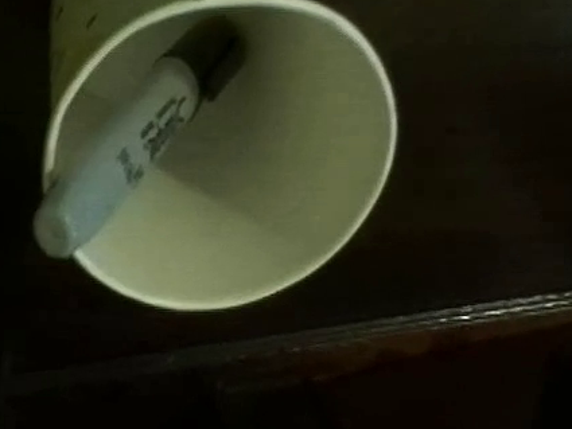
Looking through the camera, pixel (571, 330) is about 473 mm away.
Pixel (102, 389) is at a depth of 405 mm.
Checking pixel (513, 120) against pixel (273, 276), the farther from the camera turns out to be pixel (513, 120).
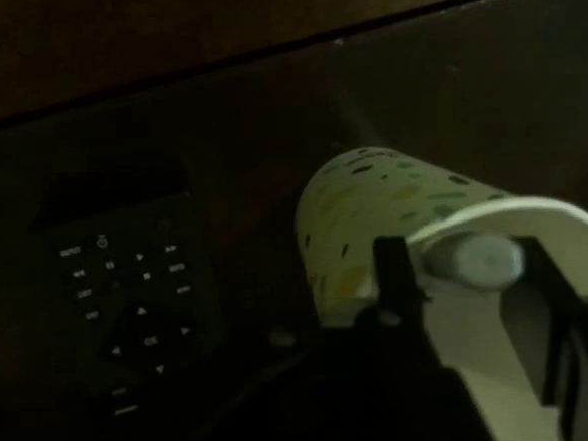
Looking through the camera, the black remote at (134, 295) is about 258 mm away.
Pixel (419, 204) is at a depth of 197 mm.
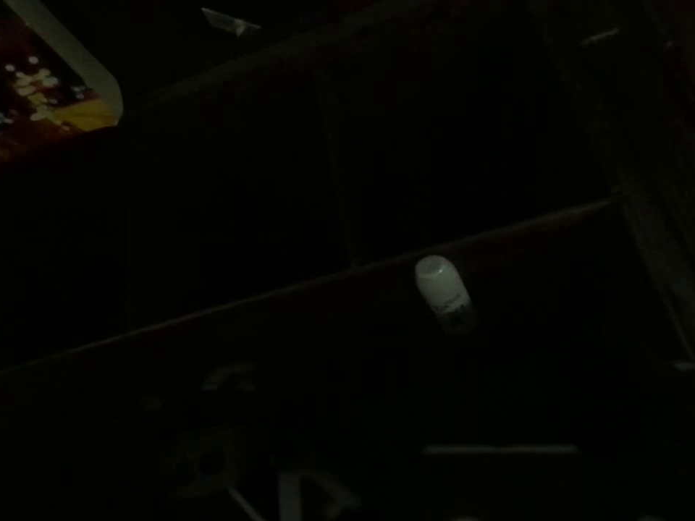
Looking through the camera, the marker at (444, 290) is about 240 mm away.
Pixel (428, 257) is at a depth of 239 mm.
